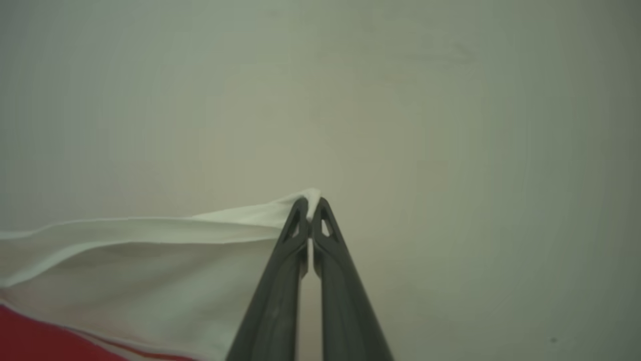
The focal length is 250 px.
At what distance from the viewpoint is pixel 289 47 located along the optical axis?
1.051 ft

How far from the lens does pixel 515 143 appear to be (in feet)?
0.976

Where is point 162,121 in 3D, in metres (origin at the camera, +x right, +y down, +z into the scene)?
(-0.217, -0.082, 0.335)

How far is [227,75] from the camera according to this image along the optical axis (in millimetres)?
330

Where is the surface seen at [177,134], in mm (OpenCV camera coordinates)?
(-197, -65, 338)

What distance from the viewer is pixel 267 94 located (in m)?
0.331

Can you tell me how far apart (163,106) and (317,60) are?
219 millimetres

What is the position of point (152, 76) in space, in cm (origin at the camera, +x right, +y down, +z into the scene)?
(-22.8, -14.3, 33.1)

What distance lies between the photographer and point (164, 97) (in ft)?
1.091

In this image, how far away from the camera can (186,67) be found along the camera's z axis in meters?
0.329

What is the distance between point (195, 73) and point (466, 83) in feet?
1.154

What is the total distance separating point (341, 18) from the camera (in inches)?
12.15

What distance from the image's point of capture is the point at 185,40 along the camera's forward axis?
32.4cm

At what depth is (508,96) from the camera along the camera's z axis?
0.296m
